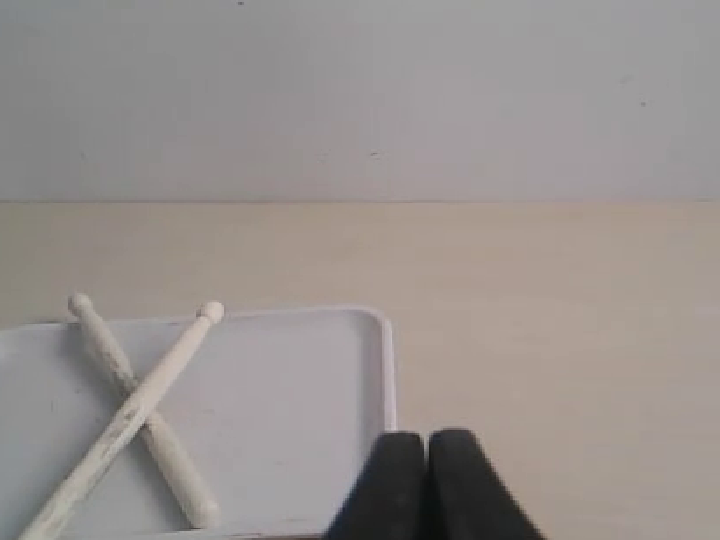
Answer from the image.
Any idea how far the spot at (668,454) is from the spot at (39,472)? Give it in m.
approximately 0.312 meters
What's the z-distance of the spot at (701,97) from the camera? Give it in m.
approximately 0.618 meters
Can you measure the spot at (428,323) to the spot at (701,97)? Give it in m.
approximately 0.272 meters
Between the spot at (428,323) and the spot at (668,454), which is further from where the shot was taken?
the spot at (428,323)
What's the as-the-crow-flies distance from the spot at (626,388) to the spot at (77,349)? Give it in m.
approximately 0.327 meters
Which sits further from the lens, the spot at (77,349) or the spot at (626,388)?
the spot at (77,349)
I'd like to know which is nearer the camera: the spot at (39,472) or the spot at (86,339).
the spot at (39,472)
